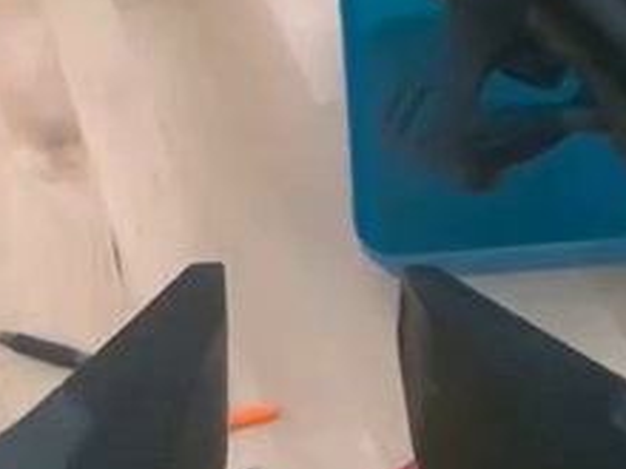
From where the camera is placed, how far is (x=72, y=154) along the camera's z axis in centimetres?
57.7

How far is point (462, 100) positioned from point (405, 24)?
21.5 centimetres

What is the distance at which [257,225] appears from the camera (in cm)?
54.7

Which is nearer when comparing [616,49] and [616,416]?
[616,416]

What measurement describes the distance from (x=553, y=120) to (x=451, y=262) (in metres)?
0.138

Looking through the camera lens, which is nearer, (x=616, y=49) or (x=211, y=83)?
(x=616, y=49)

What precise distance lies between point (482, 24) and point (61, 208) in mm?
308

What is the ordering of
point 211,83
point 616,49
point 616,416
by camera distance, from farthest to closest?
point 211,83 > point 616,49 > point 616,416

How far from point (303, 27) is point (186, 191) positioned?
5.16 inches

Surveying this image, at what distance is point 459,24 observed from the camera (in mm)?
379

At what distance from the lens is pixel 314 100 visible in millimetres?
569

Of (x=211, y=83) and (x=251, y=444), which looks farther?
(x=211, y=83)

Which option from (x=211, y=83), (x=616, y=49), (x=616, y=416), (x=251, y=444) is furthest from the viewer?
(x=211, y=83)

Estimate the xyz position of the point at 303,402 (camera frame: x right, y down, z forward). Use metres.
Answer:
(-0.007, 0.089, 0.509)

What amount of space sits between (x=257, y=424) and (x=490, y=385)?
1.438 feet

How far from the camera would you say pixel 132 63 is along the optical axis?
1.950ft

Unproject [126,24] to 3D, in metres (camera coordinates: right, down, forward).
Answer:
(-0.125, -0.141, 0.605)

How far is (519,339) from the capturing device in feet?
0.285

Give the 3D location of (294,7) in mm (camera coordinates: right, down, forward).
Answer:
(-13, -148, 593)

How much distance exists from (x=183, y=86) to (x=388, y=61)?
0.426 ft

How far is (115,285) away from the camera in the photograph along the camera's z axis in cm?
54.5

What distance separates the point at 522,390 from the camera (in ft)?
0.253

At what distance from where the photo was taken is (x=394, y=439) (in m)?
0.498
